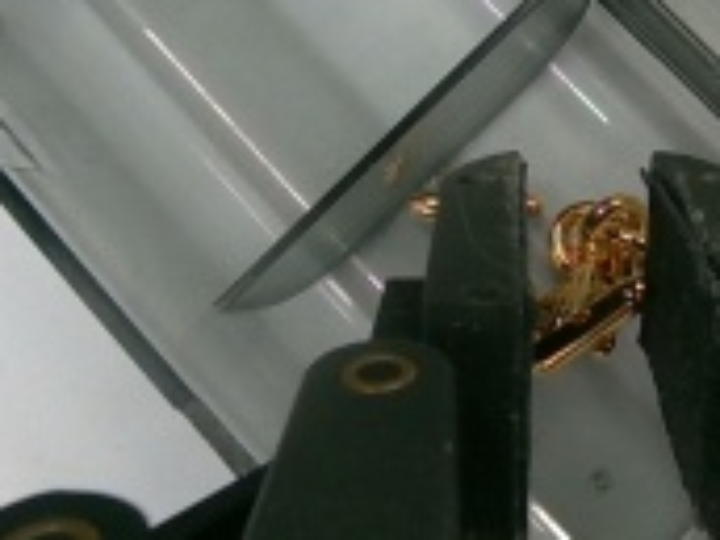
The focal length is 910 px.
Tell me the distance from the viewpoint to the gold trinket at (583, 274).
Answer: 0.102 metres
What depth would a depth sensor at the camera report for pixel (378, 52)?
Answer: 0.127 metres
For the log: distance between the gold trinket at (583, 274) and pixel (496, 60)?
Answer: 0.028 metres
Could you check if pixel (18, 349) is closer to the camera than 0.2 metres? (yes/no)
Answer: Yes
